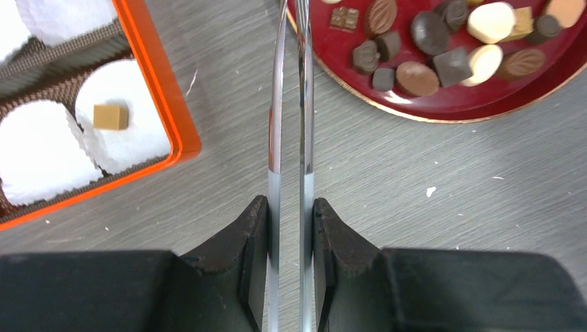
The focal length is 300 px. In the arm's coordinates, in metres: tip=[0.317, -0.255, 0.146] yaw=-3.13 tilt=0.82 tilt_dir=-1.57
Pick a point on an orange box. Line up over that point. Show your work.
Orange box: at (163, 96)
Going straight down, the gripper lands at: (288, 179)
Error right in the picture ≈ -0.092 m
Error up in the picture ≈ 0.067 m
Picture right, in the arm's axes = (cos(yaw), sin(yaw)) = (cos(-3.13), sin(-3.13)) = (-1.000, -0.012)
Picture up, in the arm's axes = (-sin(yaw), cos(yaw)) = (0.012, -1.000)
Move = error right * picture right + error up * picture up = -0.092 * (-1.000, -0.012) + 0.067 * (0.012, -1.000) = (0.093, -0.066) m
Goal = tip + move = (0.317, -0.255) + (0.093, -0.066) = (0.410, -0.321) m
Length of the move = sqrt(0.093^2 + (-0.066)^2) = 0.114 m
Lined up before the move (within 0.02 m)? 0.114 >= 0.02, so no
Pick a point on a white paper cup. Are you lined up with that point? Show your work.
White paper cup: at (134, 142)
Going straight down, the gripper lands at: (288, 179)
Error right in the picture ≈ -0.137 m
Error up in the picture ≈ 0.035 m
Picture right, in the arm's axes = (cos(yaw), sin(yaw)) = (cos(-3.13), sin(-3.13)) = (-1.000, -0.012)
Picture up, in the arm's axes = (-sin(yaw), cos(yaw)) = (0.012, -1.000)
Move = error right * picture right + error up * picture up = -0.137 * (-1.000, -0.012) + 0.035 * (0.012, -1.000) = (0.137, -0.033) m
Goal = tip + move = (0.317, -0.255) + (0.137, -0.033) = (0.454, -0.288) m
Length of the move = sqrt(0.137^2 + (-0.033)^2) = 0.141 m
Lined up (within 0.02 m)? 0.141 >= 0.02, so no
